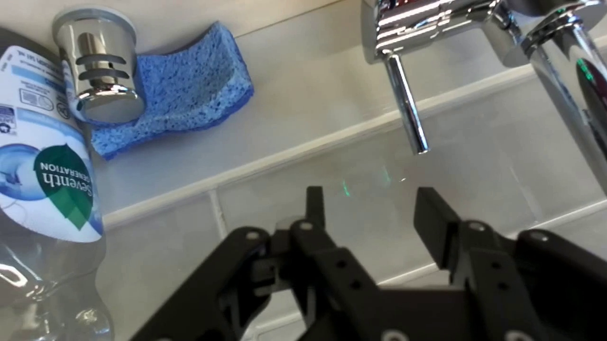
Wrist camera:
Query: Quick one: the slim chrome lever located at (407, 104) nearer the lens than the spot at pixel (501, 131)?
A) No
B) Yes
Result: B) Yes
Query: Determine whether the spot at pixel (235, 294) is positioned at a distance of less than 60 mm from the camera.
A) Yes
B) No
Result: B) No
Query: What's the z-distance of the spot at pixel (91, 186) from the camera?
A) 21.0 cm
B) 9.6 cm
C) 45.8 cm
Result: A) 21.0 cm
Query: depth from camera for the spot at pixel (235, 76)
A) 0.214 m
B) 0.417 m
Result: A) 0.214 m
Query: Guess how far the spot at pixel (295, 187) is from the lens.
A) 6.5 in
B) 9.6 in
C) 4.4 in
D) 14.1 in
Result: B) 9.6 in
